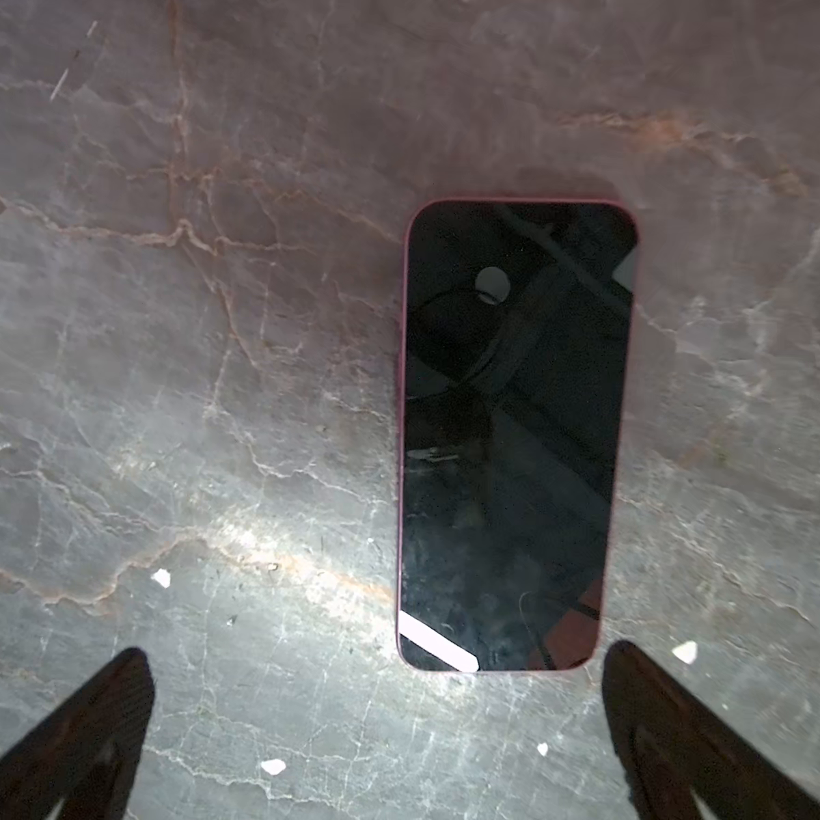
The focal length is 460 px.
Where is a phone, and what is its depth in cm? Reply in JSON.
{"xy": [516, 268], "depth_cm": 13.8}
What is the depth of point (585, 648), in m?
0.161
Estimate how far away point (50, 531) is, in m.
0.155
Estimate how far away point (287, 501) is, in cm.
15.6
